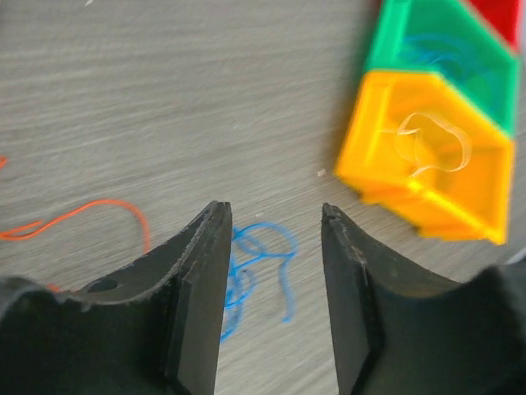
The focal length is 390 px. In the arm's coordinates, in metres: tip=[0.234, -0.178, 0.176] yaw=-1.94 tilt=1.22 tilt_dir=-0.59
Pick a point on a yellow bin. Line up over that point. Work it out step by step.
Yellow bin: at (424, 156)
Going straight down, the gripper lands at: (158, 243)
Error right in the image: about 0.298 m
Error up in the image: about 0.111 m
Image right, in the arm's axes = (cos(yaw), sin(yaw)) = (cos(-1.94), sin(-1.94)) = (-0.361, -0.933)
Image up, in the arm's axes = (-sin(yaw), cos(yaw)) = (0.933, -0.361)
Move = error right * image right + error up * image up = 0.298 * (-0.361, -0.933) + 0.111 * (0.933, -0.361) = (-0.004, -0.318) m
Target = tip + move = (0.234, -0.178) + (-0.004, -0.318) = (0.230, -0.496) m
Distance to move = sqrt((-0.004)^2 + (-0.318)^2) = 0.318 m
Lined up before moving (within 0.02 m)? 0.318 >= 0.02, so no
